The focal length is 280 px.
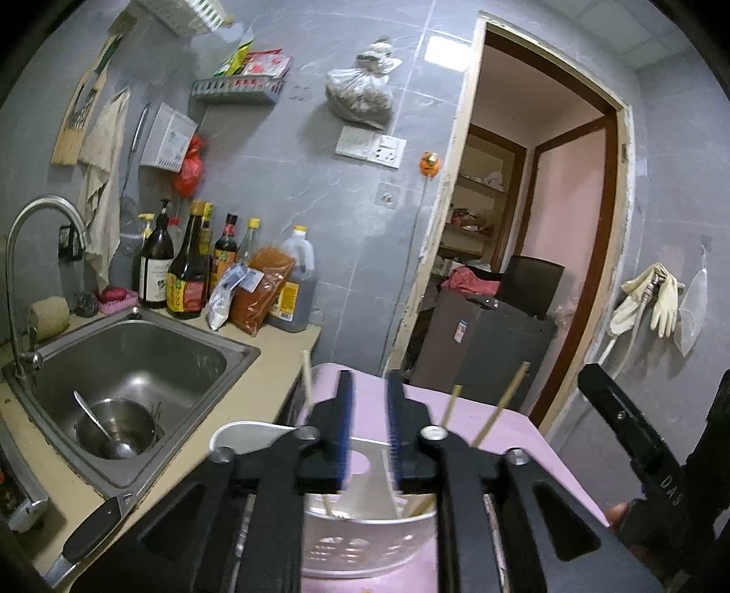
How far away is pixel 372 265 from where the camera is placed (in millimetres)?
727

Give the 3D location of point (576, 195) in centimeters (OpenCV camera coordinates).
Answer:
(116.0, -62.3, 112.9)

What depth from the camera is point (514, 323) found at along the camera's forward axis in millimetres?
1149

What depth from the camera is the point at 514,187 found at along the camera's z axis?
1760 millimetres

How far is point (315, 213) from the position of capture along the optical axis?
691 mm

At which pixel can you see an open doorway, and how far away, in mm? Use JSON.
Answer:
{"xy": [525, 227], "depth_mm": 1691}

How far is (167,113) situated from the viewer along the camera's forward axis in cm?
42.0

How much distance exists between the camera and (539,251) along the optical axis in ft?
4.833

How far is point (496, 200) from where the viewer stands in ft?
6.250

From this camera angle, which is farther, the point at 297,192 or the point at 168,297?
the point at 297,192

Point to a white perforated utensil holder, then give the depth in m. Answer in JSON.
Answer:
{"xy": [365, 542], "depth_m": 0.124}

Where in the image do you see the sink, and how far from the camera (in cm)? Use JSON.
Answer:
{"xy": [137, 361], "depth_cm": 46.3}

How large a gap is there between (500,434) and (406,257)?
486 mm

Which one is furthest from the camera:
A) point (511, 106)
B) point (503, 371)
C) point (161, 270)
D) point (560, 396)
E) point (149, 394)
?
point (511, 106)

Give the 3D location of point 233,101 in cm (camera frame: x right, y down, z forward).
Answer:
(-38.5, -59.5, 57.8)

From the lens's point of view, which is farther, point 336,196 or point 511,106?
point 511,106

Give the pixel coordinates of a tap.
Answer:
(11,262)

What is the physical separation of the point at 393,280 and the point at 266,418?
495 millimetres

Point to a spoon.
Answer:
(124, 449)

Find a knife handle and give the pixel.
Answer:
[91, 528]

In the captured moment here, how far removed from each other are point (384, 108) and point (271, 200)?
0.381 meters

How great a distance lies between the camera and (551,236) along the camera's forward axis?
4.473 feet

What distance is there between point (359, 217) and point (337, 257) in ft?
0.391
